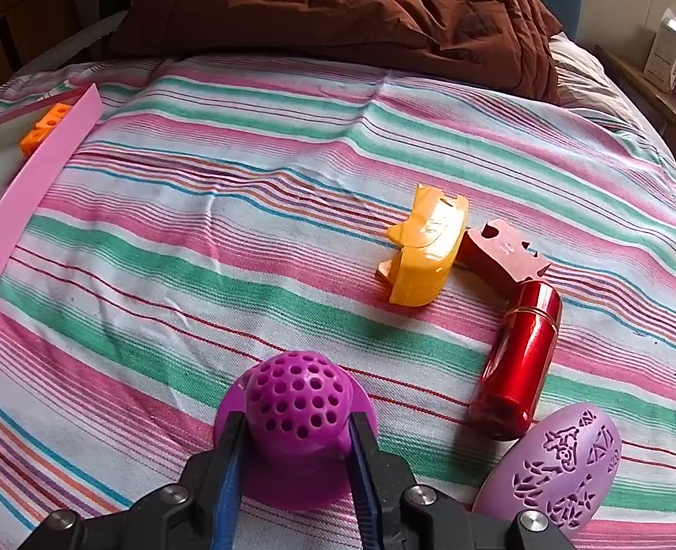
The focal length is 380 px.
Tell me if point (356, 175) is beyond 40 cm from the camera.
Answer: no
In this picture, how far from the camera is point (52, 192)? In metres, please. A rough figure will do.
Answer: approximately 0.19 m
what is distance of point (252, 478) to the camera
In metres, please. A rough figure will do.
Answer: approximately 0.10 m
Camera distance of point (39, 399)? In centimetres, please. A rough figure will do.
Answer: approximately 11 cm
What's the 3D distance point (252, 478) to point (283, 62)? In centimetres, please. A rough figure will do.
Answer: approximately 35 cm
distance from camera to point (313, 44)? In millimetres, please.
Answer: approximately 312 mm
